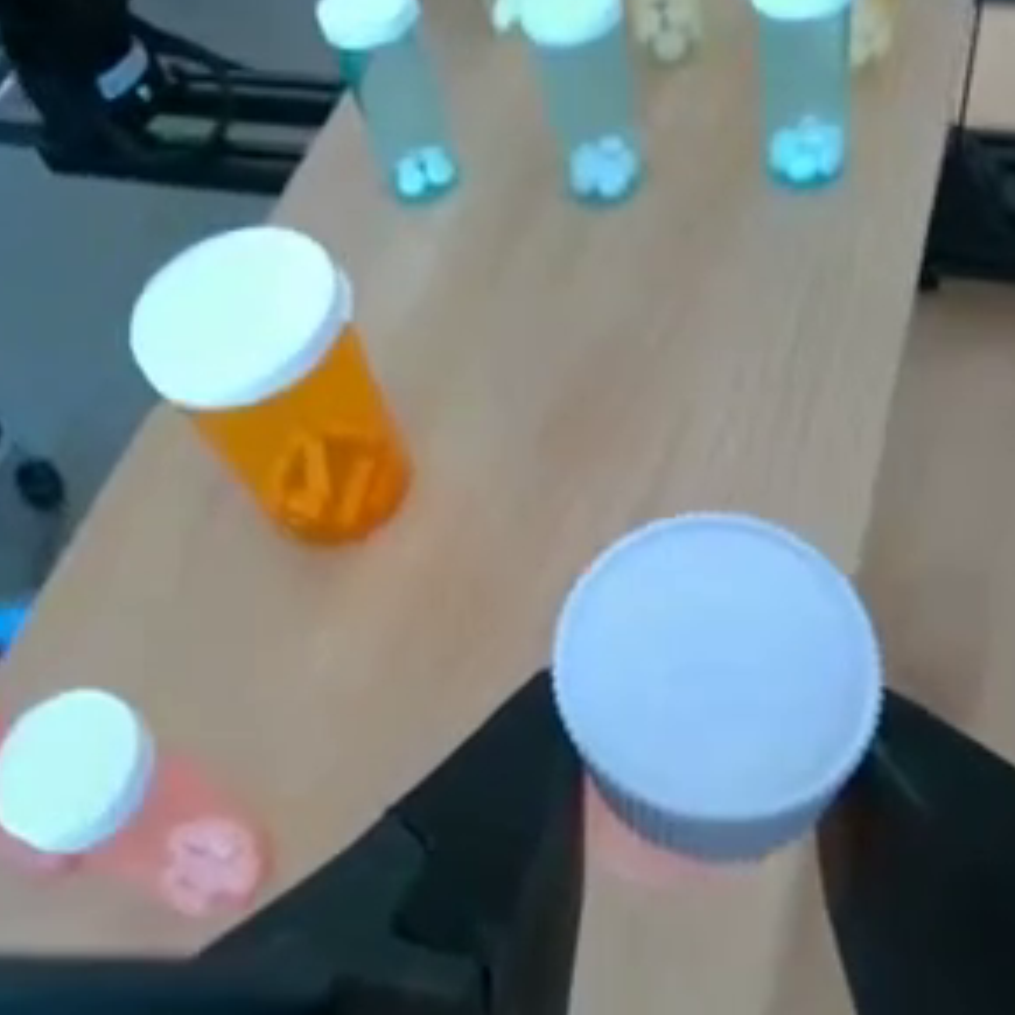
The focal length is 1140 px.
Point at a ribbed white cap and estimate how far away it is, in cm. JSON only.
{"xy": [719, 691], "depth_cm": 8.5}
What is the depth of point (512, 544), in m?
0.27
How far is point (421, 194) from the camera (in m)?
0.34
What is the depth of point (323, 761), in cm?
24.5
